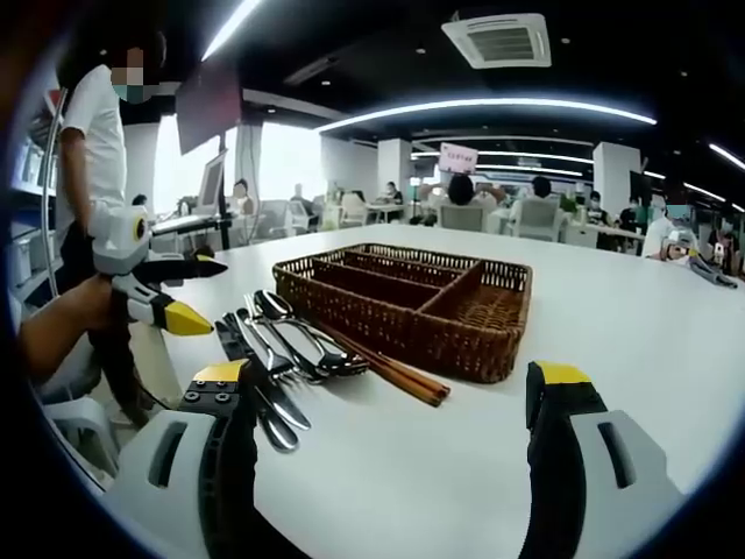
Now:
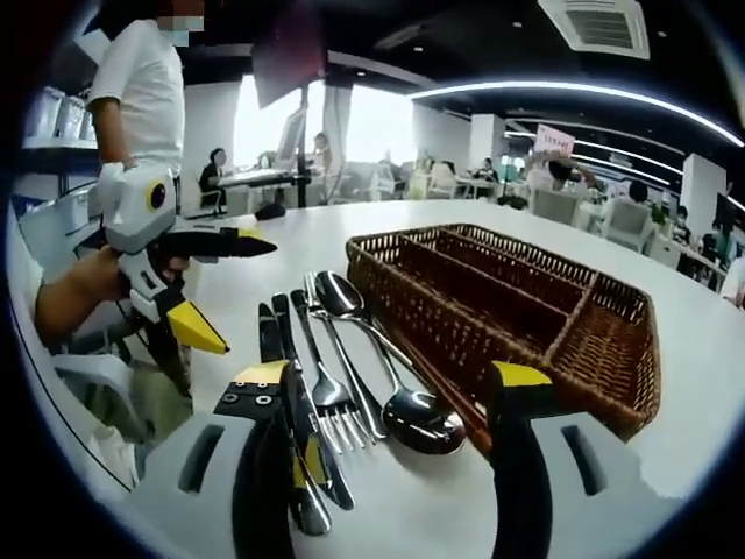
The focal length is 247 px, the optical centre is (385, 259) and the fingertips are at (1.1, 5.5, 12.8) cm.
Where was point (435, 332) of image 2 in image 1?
[345, 318]
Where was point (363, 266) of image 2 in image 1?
[287, 282]
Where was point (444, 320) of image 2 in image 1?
[353, 306]
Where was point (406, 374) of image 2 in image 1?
[330, 346]
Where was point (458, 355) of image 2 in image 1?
[363, 328]
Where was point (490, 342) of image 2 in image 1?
[388, 313]
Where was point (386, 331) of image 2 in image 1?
[312, 324]
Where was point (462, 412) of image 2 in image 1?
[372, 360]
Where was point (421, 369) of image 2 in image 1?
[341, 341]
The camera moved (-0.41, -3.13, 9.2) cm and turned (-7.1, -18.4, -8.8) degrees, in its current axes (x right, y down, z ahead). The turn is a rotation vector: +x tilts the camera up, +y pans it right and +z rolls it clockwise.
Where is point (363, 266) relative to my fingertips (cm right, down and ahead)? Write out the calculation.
Same point in image 1: (287, 282)
Lens distortion: small
With the camera's turn undone = (287, 282) rotated by (7.1, 18.4, 8.8) degrees = (371, 242)
Shift in y = 242 − 266 = -24 px
Pixels from centre = 242 − 259 = -17 px
Depth = (focal length × move down − pixels from centre × move ahead) / shift = (247 × (-3.13) − (-17) × 9.2) / (-24) = (-773.11 − (-156.4)) / (-24) = -616.71 / (-24) = 25.7 cm
Right of the camera = (x − centre x) × depth / focal length = (363 − 385) × 25.7 / 247 = -2.3 cm
Down from the camera = (y − centre y) × depth / focal length = (266 − 259) × 25.7 / 247 = 0.7 cm
From the fingertips = (right, down, depth) − fingertips = (-2.3, 0.7, 25.7) − (1.1, 5.5, 12.8) = (-3.4, -4.8, 12.9) cm
Between the fingers? no
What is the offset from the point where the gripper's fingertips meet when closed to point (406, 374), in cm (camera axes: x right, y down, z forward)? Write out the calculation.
Same point in image 1: (330, 346)
Lens distortion: small
With the camera's turn undone = (330, 346) rotated by (7.1, 18.4, 8.8) degrees = (401, 308)
Shift in y = 308 − 374 = -66 px
Pixels from centre = 308 − 259 = 49 px
Depth = (focal length × move down − pixels from centre × move ahead) / shift = (247 × (-3.13) − 49 × 9.2) / (-66) = (-773.11 − 450.8) / (-66) = -1223.91 / (-66) = 18.5 cm
Right of the camera ≈ 1.7 cm
Down from the camera ≈ 9.4 cm
From the fingertips = (right, down, depth) − fingertips = (1.7, 9.4, 18.5) − (1.1, 5.5, 12.8) = (0.6, 3.9, 5.7) cm
Between the fingers? no
